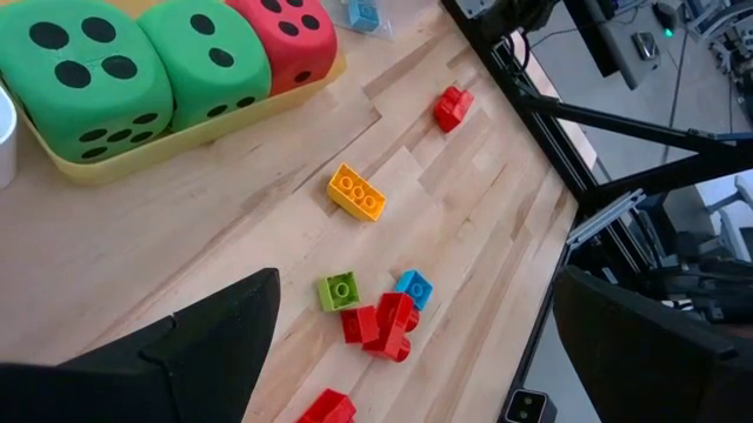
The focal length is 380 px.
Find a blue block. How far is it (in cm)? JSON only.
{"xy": [414, 286], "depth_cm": 40.8}
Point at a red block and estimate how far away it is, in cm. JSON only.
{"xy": [359, 317], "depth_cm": 35.1}
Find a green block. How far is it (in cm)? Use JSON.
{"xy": [205, 40], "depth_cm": 27.4}
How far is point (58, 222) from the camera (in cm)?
26.6
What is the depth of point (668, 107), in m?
3.637
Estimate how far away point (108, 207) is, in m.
0.285
